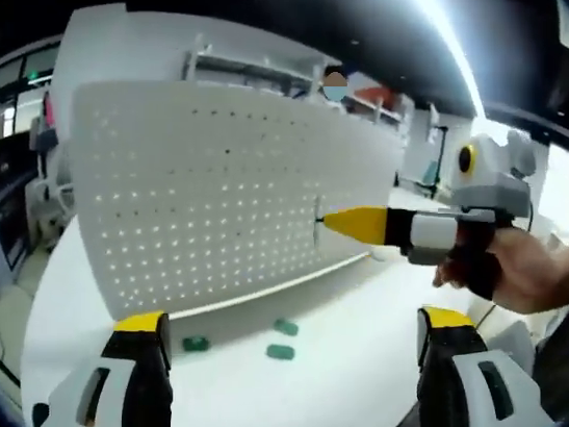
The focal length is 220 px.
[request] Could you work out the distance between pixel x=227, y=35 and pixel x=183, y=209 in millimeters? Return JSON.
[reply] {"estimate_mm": 2988}
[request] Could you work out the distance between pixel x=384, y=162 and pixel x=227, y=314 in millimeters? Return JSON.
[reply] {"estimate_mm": 514}
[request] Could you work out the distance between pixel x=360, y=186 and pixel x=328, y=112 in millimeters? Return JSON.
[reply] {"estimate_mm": 208}
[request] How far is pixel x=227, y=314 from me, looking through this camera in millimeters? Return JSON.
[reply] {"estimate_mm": 371}
